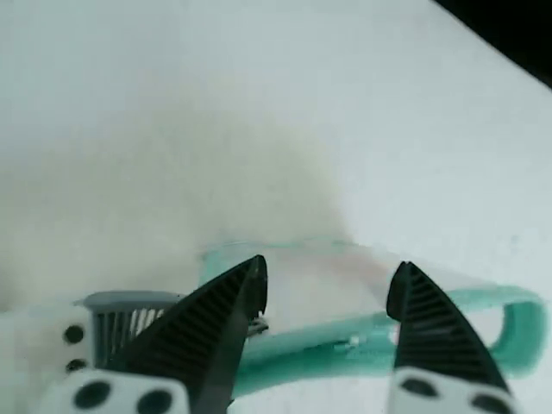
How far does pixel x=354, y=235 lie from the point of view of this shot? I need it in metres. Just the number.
0.340
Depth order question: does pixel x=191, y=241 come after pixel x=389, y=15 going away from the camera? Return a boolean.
false
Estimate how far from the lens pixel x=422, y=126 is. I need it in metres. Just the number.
0.373
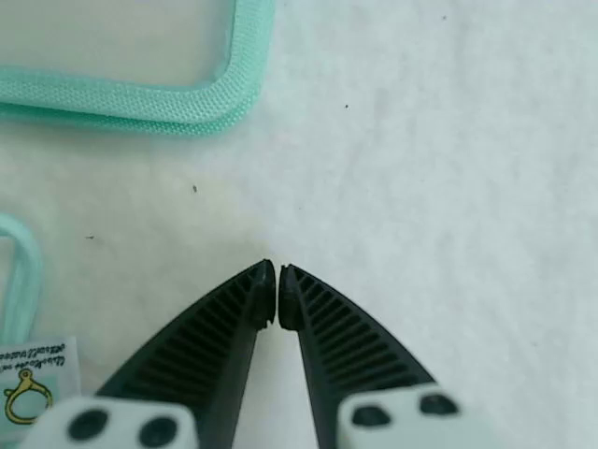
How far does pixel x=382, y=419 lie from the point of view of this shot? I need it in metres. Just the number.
0.074
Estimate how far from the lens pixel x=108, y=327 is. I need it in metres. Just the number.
0.153
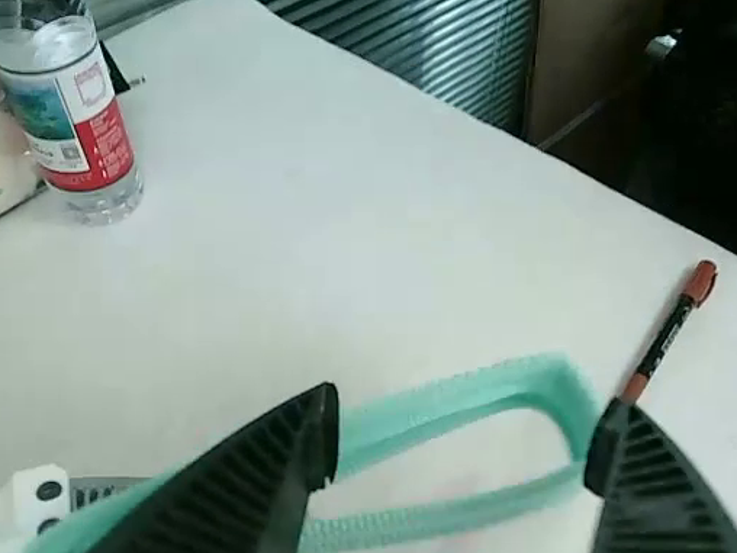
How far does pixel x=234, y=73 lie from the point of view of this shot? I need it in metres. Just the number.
0.601
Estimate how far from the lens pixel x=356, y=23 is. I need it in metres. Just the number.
0.968
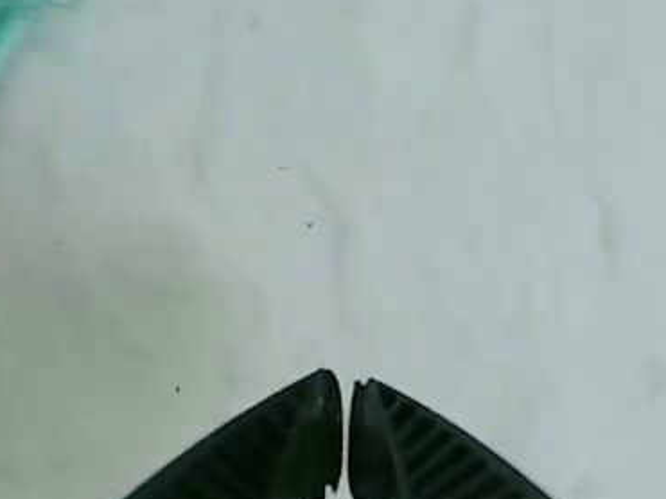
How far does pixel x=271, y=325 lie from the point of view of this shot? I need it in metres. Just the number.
0.195
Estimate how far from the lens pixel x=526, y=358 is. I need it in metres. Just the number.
0.195
